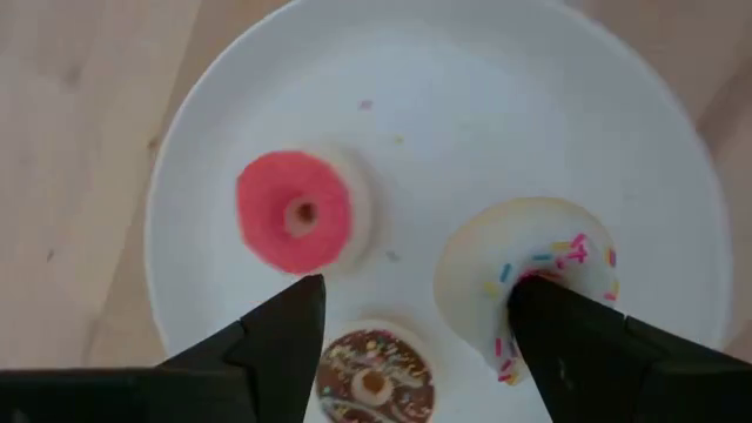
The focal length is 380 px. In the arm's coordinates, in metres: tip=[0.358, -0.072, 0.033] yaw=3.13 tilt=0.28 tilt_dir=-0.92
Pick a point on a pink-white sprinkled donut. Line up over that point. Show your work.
Pink-white sprinkled donut: at (476, 264)
Spot straight below the gripper: (423, 251)
Offset right in the image ≈ 0.018 m
Offset up in the image ≈ 0.002 m
Image right, in the arm's axes = (cos(yaw), sin(yaw)) = (cos(3.13), sin(3.13)) = (-1.000, 0.012)
Image up, in the arm's axes = (-sin(yaw), cos(yaw)) = (-0.012, -1.000)
Move = offset right × image right + offset up × image up = 0.018 × (-1.000, 0.012) + 0.002 × (-0.012, -1.000) = (-0.018, -0.002) m
Goal = tip + move = (0.358, -0.072) + (-0.018, -0.002) = (0.340, -0.074) m
Distance to move = √((-0.018)² + (-0.002)²) = 0.018 m
Lined up before moving (within 0.02 m)? 0.018 < 0.02, so yes
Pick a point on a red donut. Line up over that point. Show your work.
Red donut: at (296, 214)
Spot straight below the gripper: (423, 251)
Offset right in the image ≈ -0.045 m
Offset up in the image ≈ 0.015 m
Image right, in the arm's axes = (cos(yaw), sin(yaw)) = (cos(3.13), sin(3.13)) = (-1.000, 0.012)
Image up, in the arm's axes = (-sin(yaw), cos(yaw)) = (-0.012, -1.000)
Move = offset right × image right + offset up × image up = -0.045 × (-1.000, 0.012) + 0.015 × (-0.012, -1.000) = (0.045, -0.016) m
Goal = tip + move = (0.358, -0.072) + (0.045, -0.016) = (0.403, -0.088) m
Distance to move = √(0.045² + (-0.016)²) = 0.048 m
Lined up before moving (within 0.02 m)? 0.048 ≥ 0.02, so no
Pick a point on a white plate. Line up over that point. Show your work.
White plate: at (658, 176)
Spot straight below the gripper: (423, 251)
Offset right in the image ≈ 0.076 m
Offset up in the image ≈ 0.029 m
Image right, in the arm's axes = (cos(yaw), sin(yaw)) = (cos(3.13), sin(3.13)) = (-1.000, 0.012)
Image up, in the arm's axes = (-sin(yaw), cos(yaw)) = (-0.012, -1.000)
Move = offset right × image right + offset up × image up = 0.076 × (-1.000, 0.012) + 0.029 × (-0.012, -1.000) = (-0.076, -0.028) m
Goal = tip + move = (0.358, -0.072) + (-0.076, -0.028) = (0.282, -0.100) m
Distance to move = √((-0.076)² + (-0.028)²) = 0.081 m
Lined up before moving (within 0.02 m)? 0.081 ≥ 0.02, so no
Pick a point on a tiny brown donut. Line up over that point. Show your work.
Tiny brown donut: at (374, 374)
Spot straight below the gripper: (423, 251)
Offset right in the image ≈ -0.017 m
Offset up in the image ≈ -0.047 m
Image right, in the arm's axes = (cos(yaw), sin(yaw)) = (cos(3.13), sin(3.13)) = (-1.000, 0.012)
Image up, in the arm's axes = (-sin(yaw), cos(yaw)) = (-0.012, -1.000)
Move = offset right × image right + offset up × image up = -0.017 × (-1.000, 0.012) + (-0.047) × (-0.012, -1.000) = (0.018, 0.047) m
Goal = tip + move = (0.358, -0.072) + (0.018, 0.047) = (0.376, -0.025) m
Distance to move = √(0.018² + 0.047²) = 0.050 m
Lined up before moving (within 0.02 m)? 0.050 ≥ 0.02, so no
